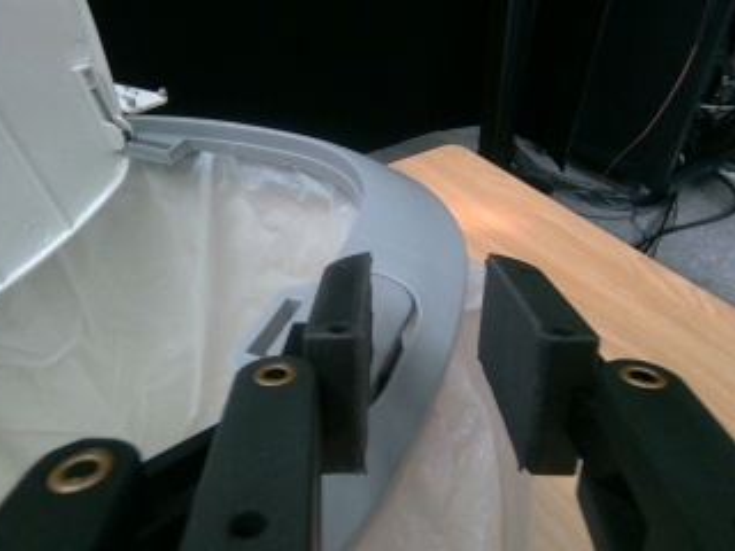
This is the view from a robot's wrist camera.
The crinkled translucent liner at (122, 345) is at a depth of 0.27 metres.
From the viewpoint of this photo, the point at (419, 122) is 1.58 metres away.
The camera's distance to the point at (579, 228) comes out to 0.55 metres.
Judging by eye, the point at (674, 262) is 1.39 metres from the camera.
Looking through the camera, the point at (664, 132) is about 1.43 metres away.
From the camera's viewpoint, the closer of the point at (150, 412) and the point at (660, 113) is the point at (150, 412).
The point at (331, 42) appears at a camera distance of 1.28 metres.
